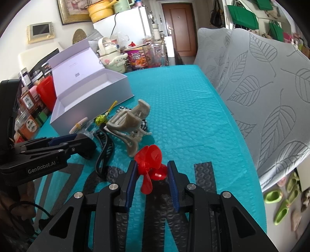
[INFO] closer to camera (the red propeller located at 150,165 vs the surface at 109,156): the red propeller located at 150,165
[INFO] closer to camera (the surface at 117,77 vs the surface at 205,102): the surface at 205,102
[INFO] closer to camera (the surface at 200,116 vs the surface at 150,79): the surface at 200,116
[INFO] closer to camera (the surface at 201,110 vs the surface at 117,78): the surface at 201,110
[INFO] point-to-point distance the surface at 150,79–the red propeller located at 150,165: 0.303 m
[INFO] distance the surface at 200,116 to the surface at 205,102: 0.044 m
[INFO] d(the surface at 117,77, the surface at 201,110): 0.253 m
